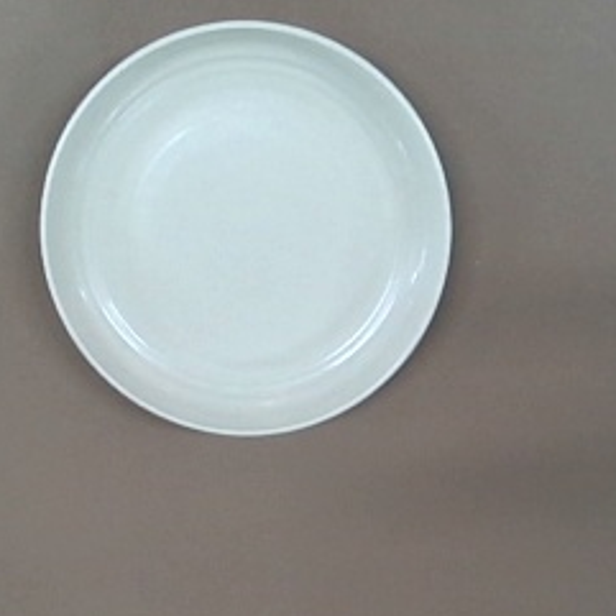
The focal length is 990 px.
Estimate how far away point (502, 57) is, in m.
0.477
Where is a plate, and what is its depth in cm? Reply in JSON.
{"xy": [246, 223], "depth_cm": 49.6}
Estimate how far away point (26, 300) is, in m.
0.510
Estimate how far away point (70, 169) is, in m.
0.471
